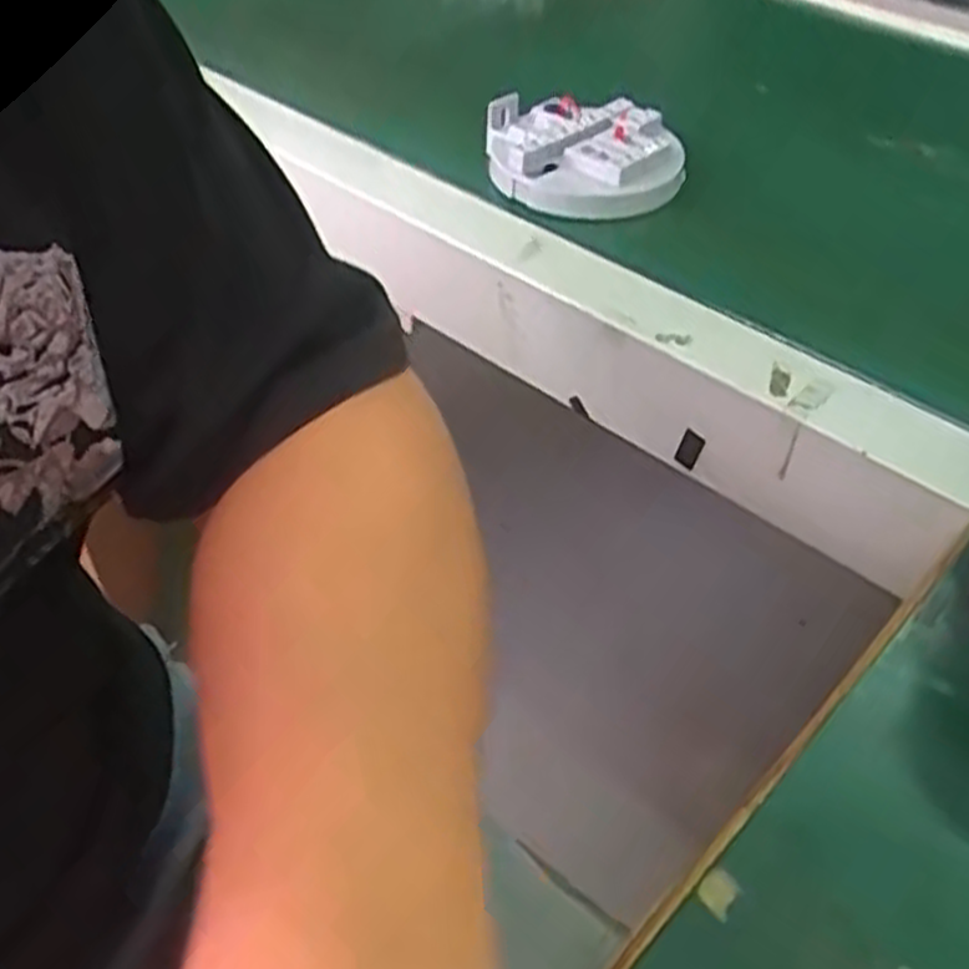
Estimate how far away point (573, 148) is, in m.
0.506
